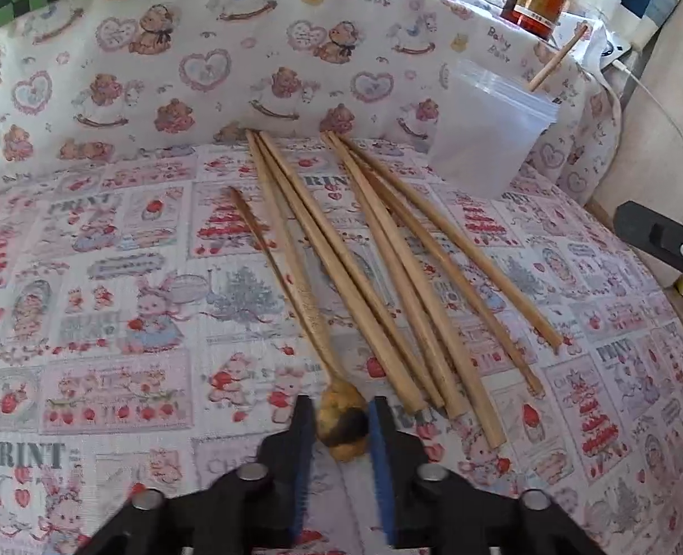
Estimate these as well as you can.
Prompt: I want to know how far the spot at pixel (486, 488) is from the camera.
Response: 0.116 m

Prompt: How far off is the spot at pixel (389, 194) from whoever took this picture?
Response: 0.223 m

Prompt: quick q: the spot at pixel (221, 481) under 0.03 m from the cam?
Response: no

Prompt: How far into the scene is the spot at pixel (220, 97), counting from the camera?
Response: 0.220 m

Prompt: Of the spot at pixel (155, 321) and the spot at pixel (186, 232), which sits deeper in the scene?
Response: the spot at pixel (186, 232)

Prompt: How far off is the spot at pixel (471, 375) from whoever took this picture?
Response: 0.144 m

